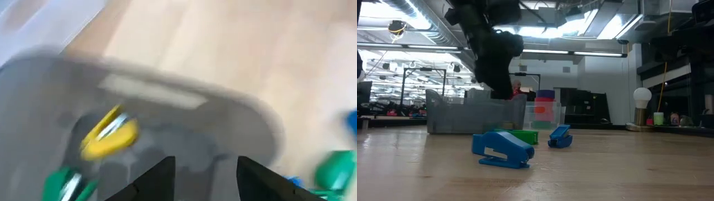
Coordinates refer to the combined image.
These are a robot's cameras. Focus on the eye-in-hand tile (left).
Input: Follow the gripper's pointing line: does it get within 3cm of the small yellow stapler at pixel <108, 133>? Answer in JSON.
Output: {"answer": false}
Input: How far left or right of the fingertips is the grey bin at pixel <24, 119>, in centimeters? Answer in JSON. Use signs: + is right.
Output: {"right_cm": -13.7}
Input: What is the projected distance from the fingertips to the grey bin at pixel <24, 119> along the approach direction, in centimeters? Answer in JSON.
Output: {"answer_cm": 7.0}
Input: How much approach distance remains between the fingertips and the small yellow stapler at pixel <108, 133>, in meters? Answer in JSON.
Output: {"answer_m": 0.065}
